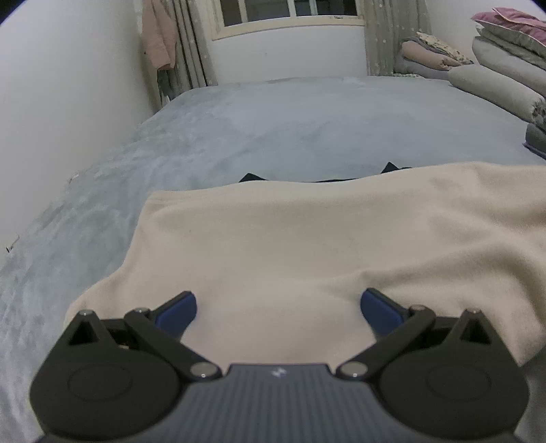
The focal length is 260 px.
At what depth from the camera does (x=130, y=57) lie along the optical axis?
4.728 feet

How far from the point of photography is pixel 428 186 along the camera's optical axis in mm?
191

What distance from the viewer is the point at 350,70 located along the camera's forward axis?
196.0cm

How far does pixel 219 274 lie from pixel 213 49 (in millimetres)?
2406

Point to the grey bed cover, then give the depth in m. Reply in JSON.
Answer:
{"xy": [290, 129], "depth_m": 0.417}

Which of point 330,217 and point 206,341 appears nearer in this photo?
point 206,341

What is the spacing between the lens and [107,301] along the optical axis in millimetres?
140

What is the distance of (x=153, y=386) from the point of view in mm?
50

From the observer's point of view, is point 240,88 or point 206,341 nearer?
point 206,341

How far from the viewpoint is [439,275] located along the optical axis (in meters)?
0.136

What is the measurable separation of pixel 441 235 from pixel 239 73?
7.766ft

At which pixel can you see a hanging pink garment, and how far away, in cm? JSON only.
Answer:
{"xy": [157, 37], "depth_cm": 134.2}

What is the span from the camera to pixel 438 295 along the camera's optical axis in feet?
0.421

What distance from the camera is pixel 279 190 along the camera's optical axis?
212 mm

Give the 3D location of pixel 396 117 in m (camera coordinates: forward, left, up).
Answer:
(0.443, -0.238, 0.242)

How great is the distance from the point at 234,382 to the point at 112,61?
2150 millimetres

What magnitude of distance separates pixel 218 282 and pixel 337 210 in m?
0.098

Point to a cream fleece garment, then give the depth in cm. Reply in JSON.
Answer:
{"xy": [307, 245], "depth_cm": 17.4}

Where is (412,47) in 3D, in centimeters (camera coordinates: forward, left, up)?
(146.3, -109.6, 155.7)

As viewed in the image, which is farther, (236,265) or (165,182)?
(165,182)

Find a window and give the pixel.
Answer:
(290,13)
